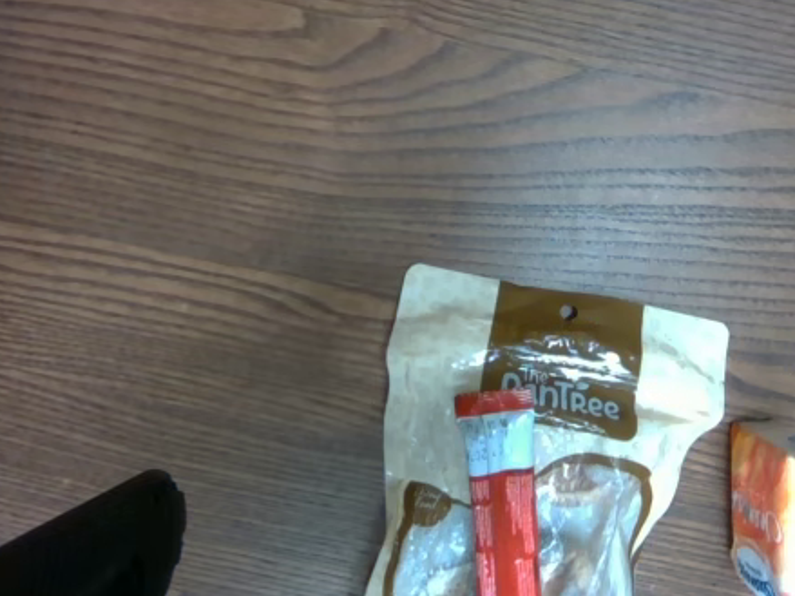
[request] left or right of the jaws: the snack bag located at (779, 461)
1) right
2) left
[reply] 1)
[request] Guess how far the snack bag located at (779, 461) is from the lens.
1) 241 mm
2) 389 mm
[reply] 1)
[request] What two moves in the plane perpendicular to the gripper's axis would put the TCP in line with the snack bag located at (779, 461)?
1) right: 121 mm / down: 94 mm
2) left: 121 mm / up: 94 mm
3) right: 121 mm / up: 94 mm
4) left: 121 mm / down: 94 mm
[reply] 1)
